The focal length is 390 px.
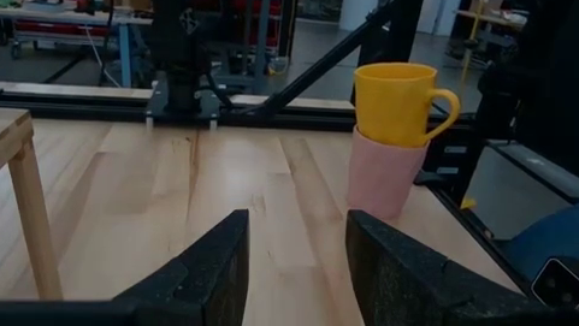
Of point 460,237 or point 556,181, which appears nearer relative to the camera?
point 460,237

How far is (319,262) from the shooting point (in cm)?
39.9

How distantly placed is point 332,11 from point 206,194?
5.26 metres

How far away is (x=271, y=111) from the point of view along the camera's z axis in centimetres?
70.2

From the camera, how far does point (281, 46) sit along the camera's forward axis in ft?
12.06

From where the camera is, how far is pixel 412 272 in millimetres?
71

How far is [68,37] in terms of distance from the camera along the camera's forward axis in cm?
339.3

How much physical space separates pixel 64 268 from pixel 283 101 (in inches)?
17.84

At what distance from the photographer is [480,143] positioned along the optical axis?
2.573 ft

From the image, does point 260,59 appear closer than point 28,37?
Yes

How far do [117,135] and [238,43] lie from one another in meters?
3.03

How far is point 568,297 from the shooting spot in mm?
345

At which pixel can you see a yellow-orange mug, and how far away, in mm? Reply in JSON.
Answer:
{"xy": [396, 102], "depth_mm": 422}

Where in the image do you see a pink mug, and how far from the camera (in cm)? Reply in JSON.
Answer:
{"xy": [383, 176], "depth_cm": 45.8}

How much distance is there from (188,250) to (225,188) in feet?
1.41

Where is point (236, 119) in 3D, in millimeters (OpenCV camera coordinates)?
(-95, -77, 688)

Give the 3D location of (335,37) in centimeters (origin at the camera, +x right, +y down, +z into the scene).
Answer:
(58.2, -161.8, 507.1)

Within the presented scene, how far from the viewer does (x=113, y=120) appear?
2.120 ft

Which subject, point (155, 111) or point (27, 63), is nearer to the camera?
point (155, 111)
